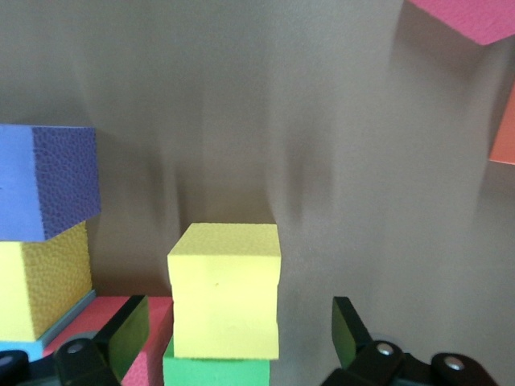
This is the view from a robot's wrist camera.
Q: Would sliding the blue-violet block at 47,181 a little rightward in the image bring it nearer to the yellow block at 224,290?
A: yes
Q: Suppose the image were accidentally flipped horizontally. Would the blue-violet block at 47,181 then show up to the right or left of the yellow block at 224,290?
A: right
